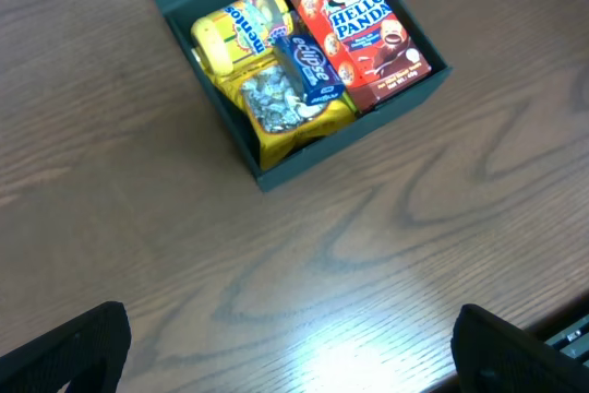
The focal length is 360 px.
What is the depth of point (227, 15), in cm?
33.2
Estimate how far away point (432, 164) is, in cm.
37.9
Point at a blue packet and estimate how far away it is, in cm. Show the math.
Position in the image: (320, 87)
Endpoints: (289, 78), (325, 58)
Apparent size = √((325 - 289)² + (78 - 58)²) = 41 px
Actual size ≈ 3.9 cm
Distance from the camera = focal length · actual size / apparent size = 360 · 3.9 / 41 = 34.2 cm
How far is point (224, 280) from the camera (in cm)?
36.2
